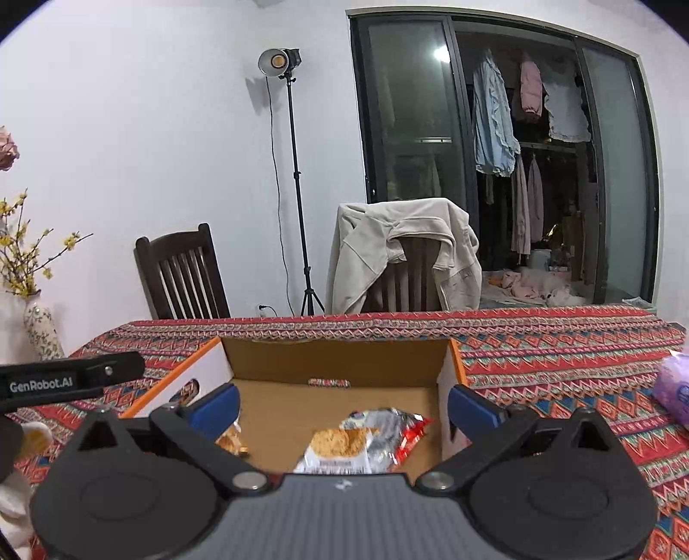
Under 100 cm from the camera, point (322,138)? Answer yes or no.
no
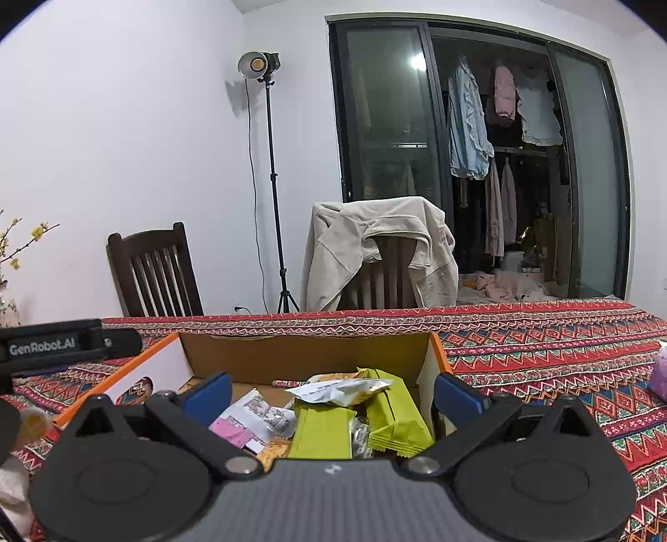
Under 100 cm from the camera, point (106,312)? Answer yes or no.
yes
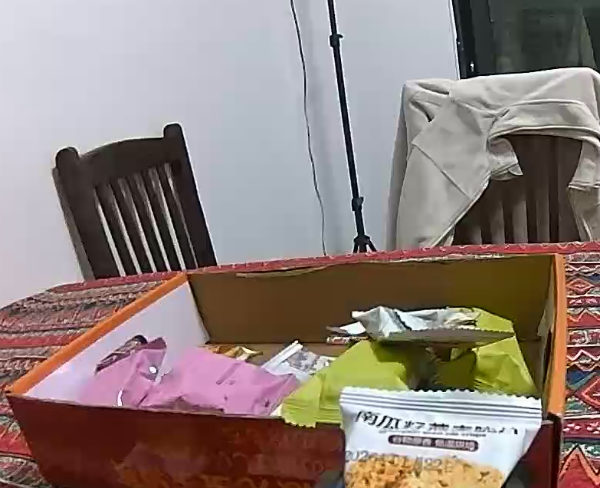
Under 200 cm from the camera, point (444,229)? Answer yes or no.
yes
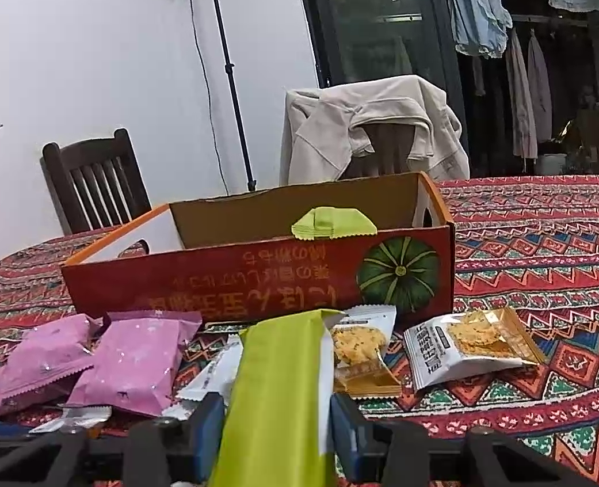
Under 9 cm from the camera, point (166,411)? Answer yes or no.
no
